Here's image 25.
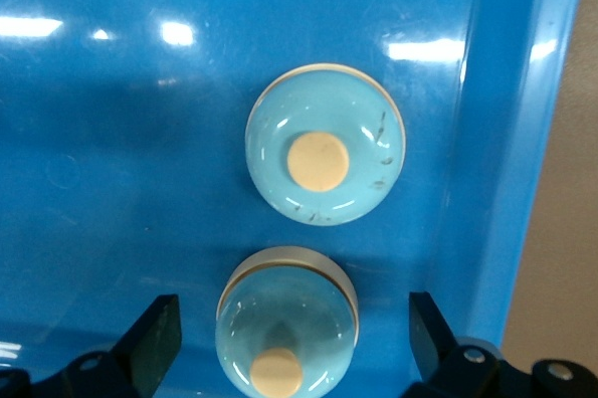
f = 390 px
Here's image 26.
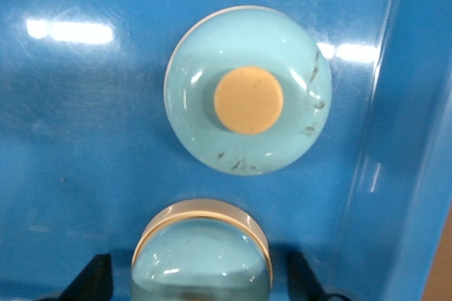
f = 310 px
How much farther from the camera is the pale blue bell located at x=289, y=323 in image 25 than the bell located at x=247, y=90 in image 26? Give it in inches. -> 2.4 in
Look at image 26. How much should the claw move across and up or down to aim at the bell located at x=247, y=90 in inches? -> Right: 0.7 in, then up: 3.3 in
